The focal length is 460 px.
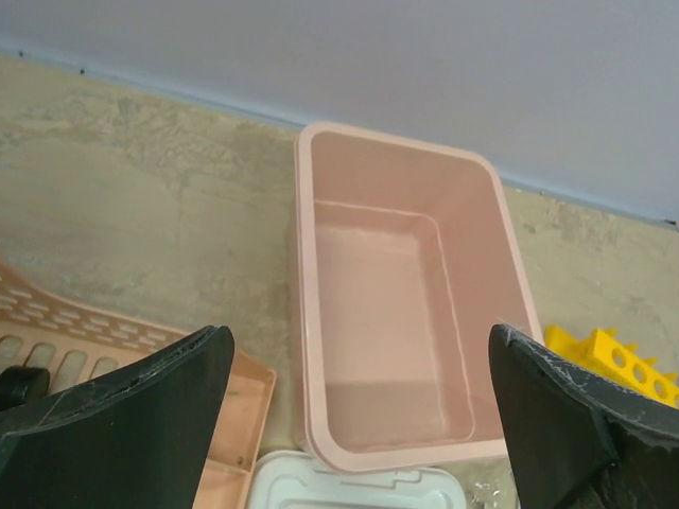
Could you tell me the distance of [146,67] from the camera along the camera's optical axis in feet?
1.79

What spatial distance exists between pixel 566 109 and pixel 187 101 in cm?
48.0

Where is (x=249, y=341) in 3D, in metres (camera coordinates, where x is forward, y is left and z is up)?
(0.450, 0.085, -0.085)

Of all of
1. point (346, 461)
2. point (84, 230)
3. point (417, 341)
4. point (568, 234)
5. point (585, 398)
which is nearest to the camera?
point (585, 398)

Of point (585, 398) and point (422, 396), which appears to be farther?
point (422, 396)

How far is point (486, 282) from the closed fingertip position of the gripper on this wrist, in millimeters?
329

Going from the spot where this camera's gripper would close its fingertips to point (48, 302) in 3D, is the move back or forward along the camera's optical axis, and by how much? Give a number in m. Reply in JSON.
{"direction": "forward", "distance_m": 0.189}

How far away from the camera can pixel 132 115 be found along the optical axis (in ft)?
1.72

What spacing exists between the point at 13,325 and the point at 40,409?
14.64 inches

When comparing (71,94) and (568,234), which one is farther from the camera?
(568,234)

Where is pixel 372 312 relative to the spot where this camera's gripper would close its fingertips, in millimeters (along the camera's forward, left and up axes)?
(357, -32, -38)

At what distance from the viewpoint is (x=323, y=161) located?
1.446 ft

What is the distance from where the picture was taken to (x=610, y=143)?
635 millimetres

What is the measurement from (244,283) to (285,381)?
0.11 meters

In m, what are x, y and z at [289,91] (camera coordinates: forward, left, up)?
(0.568, 0.060, 0.200)

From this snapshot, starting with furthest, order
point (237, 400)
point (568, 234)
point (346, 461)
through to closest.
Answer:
point (568, 234) > point (237, 400) > point (346, 461)

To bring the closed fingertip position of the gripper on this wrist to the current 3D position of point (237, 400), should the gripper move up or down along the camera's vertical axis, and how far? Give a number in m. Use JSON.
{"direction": "down", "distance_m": 0.104}

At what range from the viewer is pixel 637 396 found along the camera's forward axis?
0.08 metres

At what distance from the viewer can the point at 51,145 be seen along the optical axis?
18.80 inches

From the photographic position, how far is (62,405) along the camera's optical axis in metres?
0.09

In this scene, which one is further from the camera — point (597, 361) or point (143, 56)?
point (143, 56)

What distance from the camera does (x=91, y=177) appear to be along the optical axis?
475 millimetres

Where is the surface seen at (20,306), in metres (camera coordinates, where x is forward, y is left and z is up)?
(0.355, 0.233, -0.039)

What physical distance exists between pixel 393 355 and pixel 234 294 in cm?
17.7

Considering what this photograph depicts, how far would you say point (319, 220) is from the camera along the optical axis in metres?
0.52

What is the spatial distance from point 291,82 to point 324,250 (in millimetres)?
209

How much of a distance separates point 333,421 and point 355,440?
28mm
